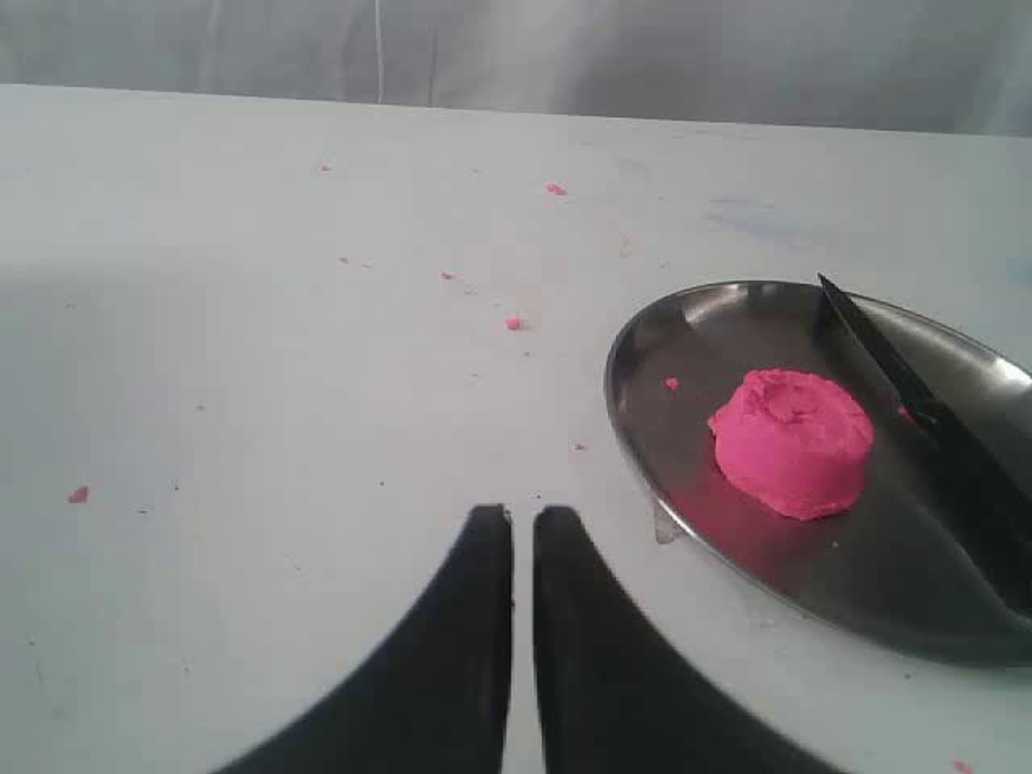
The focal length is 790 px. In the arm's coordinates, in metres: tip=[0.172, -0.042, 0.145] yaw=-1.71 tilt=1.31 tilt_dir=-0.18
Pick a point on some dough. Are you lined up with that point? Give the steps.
Dough: pixel (792, 441)
Going straight down, the gripper lands: below the image
Gap right in the image ≈ 0.137 m
Gap up in the image ≈ 0.177 m
Image right, in the arm's axes = (cos(yaw), sin(yaw)) = (cos(-1.71), sin(-1.71)) = (-0.139, -0.990)
Image up, in the arm's axes = (-sin(yaw), cos(yaw)) = (0.990, -0.139)
Move = gap right × image right + gap up × image up = 0.137 × (-0.139, -0.990) + 0.177 × (0.990, -0.139) = (0.156, -0.160) m
Target = tip + move = (0.172, -0.042) + (0.156, -0.160) = (0.328, -0.202) m
Distance to move = √(0.156² + (-0.160)²) = 0.223 m
Lined up (within 0.02 m)? 0.223 ≥ 0.02, so no
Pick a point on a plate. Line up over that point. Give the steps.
Plate: pixel (678, 332)
Going straight down, the gripper lands: below the image
Gap right in the image ≈ 0.113 m
Gap up in the image ≈ 0.289 m
Image right, in the arm's axes = (cos(yaw), sin(yaw)) = (cos(-1.71), sin(-1.71)) = (-0.139, -0.990)
Image up, in the arm's axes = (-sin(yaw), cos(yaw)) = (0.990, -0.139)
Move = gap right × image right + gap up × image up = 0.113 × (-0.139, -0.990) + 0.289 × (0.990, -0.139) = (0.270, -0.152) m
Target = tip + move = (0.172, -0.042) + (0.270, -0.152) = (0.442, -0.194) m
Distance to move = √(0.270² + (-0.152)²) = 0.310 m
Already lined up (within 0.02 m)? 0.310 ≥ 0.02, so no
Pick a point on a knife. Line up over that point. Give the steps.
Knife: pixel (936, 434)
Going straight down, the gripper lands: below the image
Gap right in the image ≈ 0.230 m
Gap up in the image ≈ 0.219 m
Image right, in the arm's axes = (cos(yaw), sin(yaw)) = (cos(-1.71), sin(-1.71)) = (-0.139, -0.990)
Image up, in the arm's axes = (-sin(yaw), cos(yaw)) = (0.990, -0.139)
Move = gap right × image right + gap up × image up = 0.230 × (-0.139, -0.990) + 0.219 × (0.990, -0.139) = (0.185, -0.258) m
Target = tip + move = (0.172, -0.042) + (0.185, -0.258) = (0.357, -0.300) m
Distance to move = √(0.185² + (-0.258)²) = 0.317 m
Already lined up (within 0.02 m)? 0.317 ≥ 0.02, so no
